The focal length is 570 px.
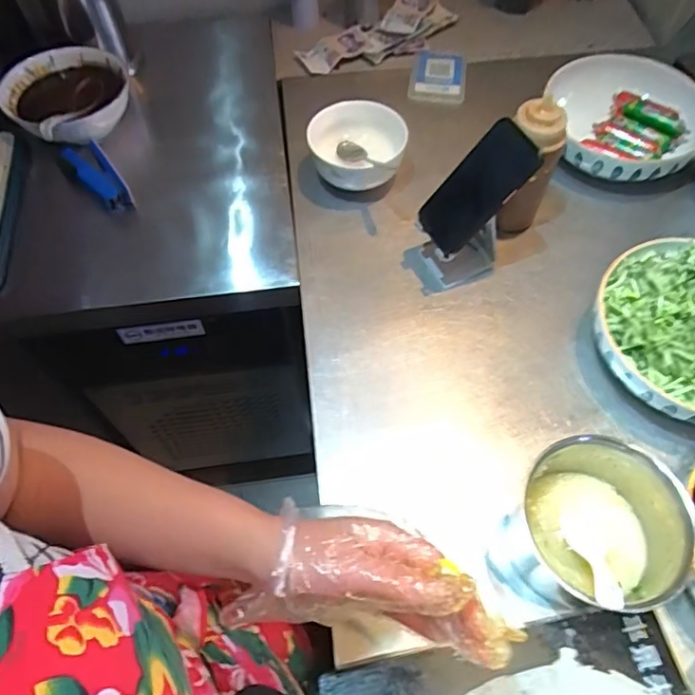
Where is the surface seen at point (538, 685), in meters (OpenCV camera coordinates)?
(0.158, 0.279, 0.470)

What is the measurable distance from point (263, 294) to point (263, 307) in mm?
31

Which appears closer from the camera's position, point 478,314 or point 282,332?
point 478,314

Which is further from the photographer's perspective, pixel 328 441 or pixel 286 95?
pixel 286 95

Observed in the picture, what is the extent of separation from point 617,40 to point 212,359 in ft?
3.331

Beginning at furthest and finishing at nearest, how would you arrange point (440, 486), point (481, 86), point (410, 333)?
1. point (481, 86)
2. point (410, 333)
3. point (440, 486)

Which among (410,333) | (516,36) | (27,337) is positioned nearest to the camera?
(410,333)

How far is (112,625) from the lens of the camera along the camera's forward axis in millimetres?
252

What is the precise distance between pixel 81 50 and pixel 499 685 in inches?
37.07

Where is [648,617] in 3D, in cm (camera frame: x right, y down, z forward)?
(26.4, 23.6, 49.9)

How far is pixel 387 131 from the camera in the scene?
822mm

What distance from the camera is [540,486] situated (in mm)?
561

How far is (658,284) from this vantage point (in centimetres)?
62.2

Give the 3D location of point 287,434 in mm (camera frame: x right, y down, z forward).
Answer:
(-113, 162, 1066)

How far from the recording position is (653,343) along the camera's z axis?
600 millimetres

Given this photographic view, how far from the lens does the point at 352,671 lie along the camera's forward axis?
1.565 feet

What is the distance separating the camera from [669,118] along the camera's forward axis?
31.06 inches

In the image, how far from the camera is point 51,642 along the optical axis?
22.1 cm

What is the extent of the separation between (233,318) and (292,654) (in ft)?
1.351

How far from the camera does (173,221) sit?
2.421 feet

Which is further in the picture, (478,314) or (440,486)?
(478,314)

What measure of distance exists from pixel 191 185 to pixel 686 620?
0.752 metres

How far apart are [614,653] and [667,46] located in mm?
955
